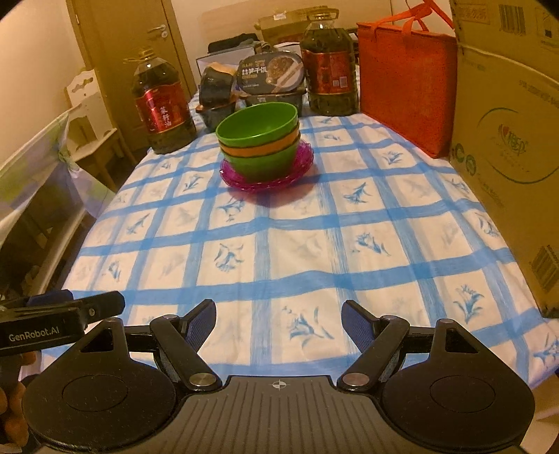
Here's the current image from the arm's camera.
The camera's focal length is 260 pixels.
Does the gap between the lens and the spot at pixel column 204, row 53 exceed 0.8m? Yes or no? Yes
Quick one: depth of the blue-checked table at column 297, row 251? 0.373m
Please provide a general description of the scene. A table draped in a white and blue checked cloth stands in an indoor space, with a stack of colourful bowls near its far side. Behind the bowls are large jars, dark cookware and a bag, while cardboard and wooden furniture are visible around the table. Black gripper parts occupy the lower edge of the view.
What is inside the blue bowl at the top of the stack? The top bowl is green, not blue, and it appears empty.
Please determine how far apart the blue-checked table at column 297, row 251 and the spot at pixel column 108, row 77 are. 2.305m
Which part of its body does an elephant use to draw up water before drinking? An elephant uses its trunk to draw up water.
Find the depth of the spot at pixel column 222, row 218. 0.451m
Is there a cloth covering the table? Yes, there is.
